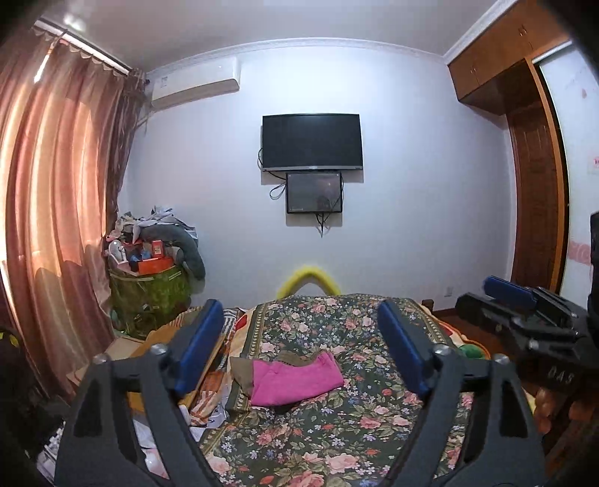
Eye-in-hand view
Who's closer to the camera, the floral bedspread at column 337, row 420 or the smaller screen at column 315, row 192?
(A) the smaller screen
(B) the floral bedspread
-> (B) the floral bedspread
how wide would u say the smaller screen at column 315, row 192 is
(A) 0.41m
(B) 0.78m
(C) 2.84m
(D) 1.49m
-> (A) 0.41m
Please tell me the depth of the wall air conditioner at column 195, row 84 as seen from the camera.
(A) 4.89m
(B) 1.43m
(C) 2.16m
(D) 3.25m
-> (B) 1.43m
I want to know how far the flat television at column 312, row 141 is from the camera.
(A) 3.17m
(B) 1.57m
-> (B) 1.57m
